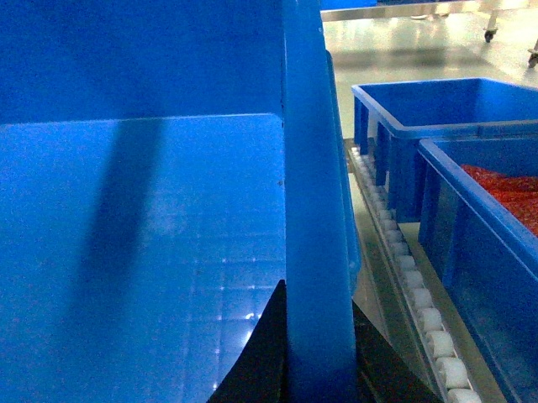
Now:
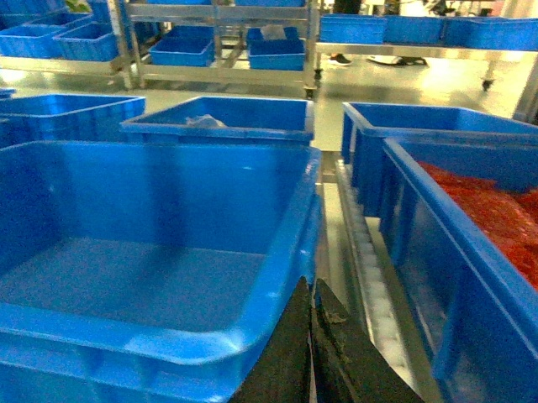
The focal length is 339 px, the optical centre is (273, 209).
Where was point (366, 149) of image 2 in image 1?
[395, 150]
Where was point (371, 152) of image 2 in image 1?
[404, 154]
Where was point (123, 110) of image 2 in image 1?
hidden
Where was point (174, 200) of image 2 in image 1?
hidden
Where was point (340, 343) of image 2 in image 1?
on the gripper
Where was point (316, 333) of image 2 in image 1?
on the gripper
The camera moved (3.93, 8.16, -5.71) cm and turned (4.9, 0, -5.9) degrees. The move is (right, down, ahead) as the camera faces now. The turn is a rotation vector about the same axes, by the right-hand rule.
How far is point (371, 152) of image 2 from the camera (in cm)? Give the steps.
In image 1: (404, 154)
Lens distortion: small
Corrected for the turn = (404, 154) rotated by (-4.9, 0, 5.9) degrees = (406, 197)
Shift in y = 197 - 152 = 45 px
Pixels from centre = 197 - 209 = -12 px
Depth = (focal length · move down - pixels from centre · move ahead) / shift = (339 · 8.16 - (-12) · (-5.71)) / 45 = (2766.24 - 68.52) / 45 = 2697.72 / 45 = 59.9 cm
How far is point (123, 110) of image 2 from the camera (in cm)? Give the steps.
In image 1: hidden, so can't triangulate
Depth by eye ≈ 92.9 cm
